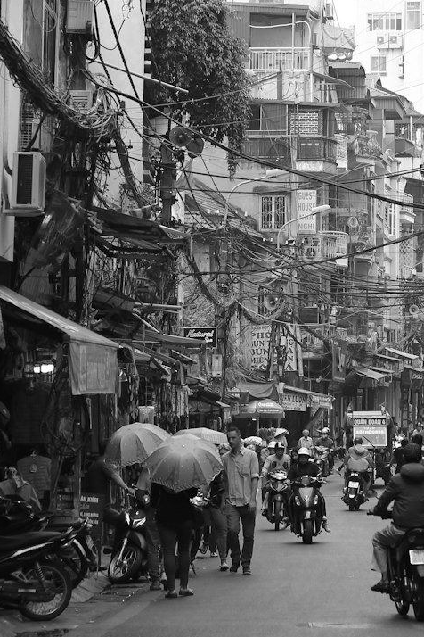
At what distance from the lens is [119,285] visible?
33.9 meters

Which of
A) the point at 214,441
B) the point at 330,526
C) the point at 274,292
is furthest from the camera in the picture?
the point at 274,292

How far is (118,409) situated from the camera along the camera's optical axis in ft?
99.1

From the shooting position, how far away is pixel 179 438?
19423mm

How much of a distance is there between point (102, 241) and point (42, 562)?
11.9 m

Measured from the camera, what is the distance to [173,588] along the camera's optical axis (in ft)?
63.5

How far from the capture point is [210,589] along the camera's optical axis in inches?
805

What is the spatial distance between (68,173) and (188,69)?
1631cm

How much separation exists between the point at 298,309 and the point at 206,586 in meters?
51.8

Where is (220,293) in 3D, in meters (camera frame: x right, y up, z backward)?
(0.27, 0.79, -51.41)

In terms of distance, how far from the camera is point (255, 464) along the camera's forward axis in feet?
76.0

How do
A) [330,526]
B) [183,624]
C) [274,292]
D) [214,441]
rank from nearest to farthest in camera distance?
[183,624]
[214,441]
[330,526]
[274,292]

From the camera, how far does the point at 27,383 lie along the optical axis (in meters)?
24.5

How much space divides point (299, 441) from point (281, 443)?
5157 mm

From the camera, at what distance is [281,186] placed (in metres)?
78.5

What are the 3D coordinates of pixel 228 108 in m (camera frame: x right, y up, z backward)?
(0.44, 5.59, -42.22)

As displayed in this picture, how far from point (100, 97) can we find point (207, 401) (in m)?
17.2

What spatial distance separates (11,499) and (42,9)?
11303 millimetres

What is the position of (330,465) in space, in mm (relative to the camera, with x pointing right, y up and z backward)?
(4445, -5506, -60171)

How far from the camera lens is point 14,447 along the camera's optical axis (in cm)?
2473

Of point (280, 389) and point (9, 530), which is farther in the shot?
point (280, 389)

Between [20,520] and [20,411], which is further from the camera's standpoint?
[20,411]

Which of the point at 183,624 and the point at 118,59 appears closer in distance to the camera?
the point at 183,624
